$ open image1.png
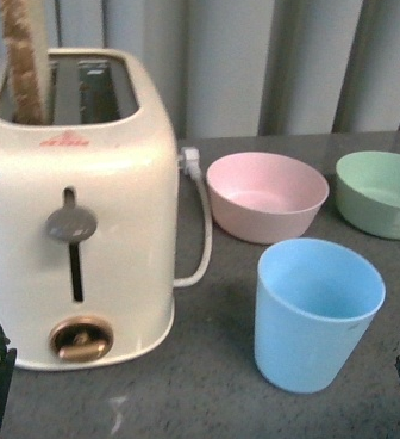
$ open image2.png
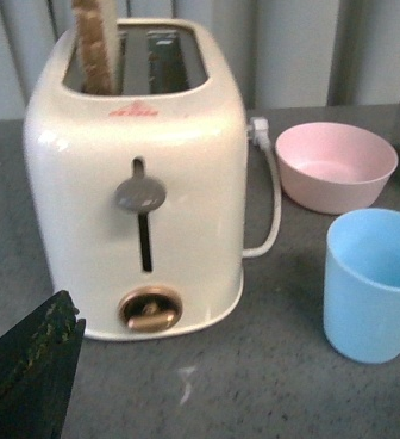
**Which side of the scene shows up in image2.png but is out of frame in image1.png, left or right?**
left

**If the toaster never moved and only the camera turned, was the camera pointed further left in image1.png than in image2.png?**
no

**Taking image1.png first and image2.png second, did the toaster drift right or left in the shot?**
right

